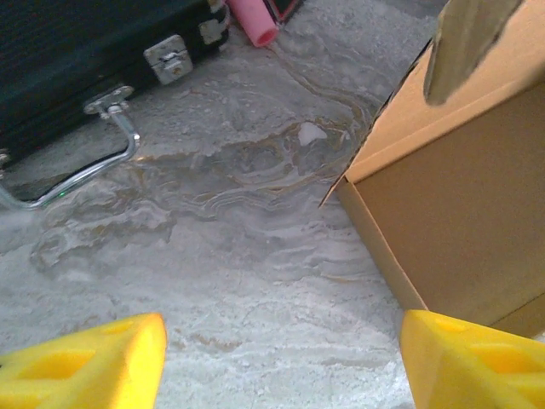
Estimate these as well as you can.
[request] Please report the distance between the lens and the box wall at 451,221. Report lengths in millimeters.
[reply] Approx. 250 mm.
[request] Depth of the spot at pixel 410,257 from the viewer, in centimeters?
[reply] Approx. 24.5 cm.
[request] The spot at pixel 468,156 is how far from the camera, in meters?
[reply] Approx. 0.259 m.
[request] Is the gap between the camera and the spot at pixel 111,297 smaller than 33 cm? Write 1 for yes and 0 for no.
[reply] 1
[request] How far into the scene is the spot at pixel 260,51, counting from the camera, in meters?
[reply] Approx. 0.270 m.
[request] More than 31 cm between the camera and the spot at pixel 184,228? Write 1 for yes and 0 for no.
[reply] 0
